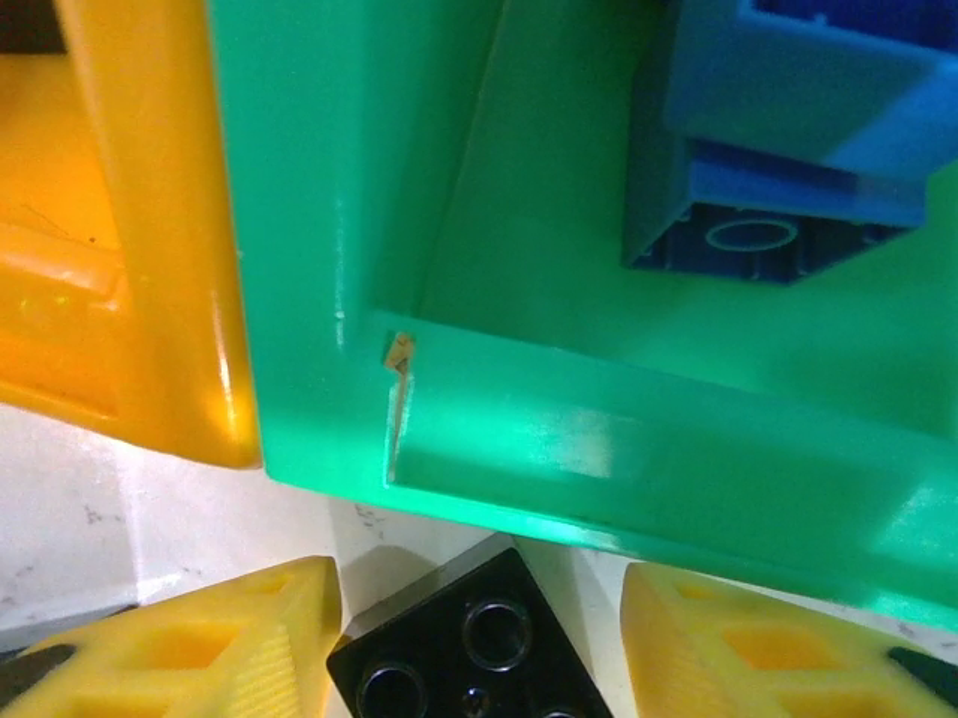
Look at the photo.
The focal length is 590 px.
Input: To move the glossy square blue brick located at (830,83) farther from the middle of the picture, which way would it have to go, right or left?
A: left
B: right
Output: B: right
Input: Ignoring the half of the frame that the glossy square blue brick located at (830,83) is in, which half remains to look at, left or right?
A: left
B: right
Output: A: left
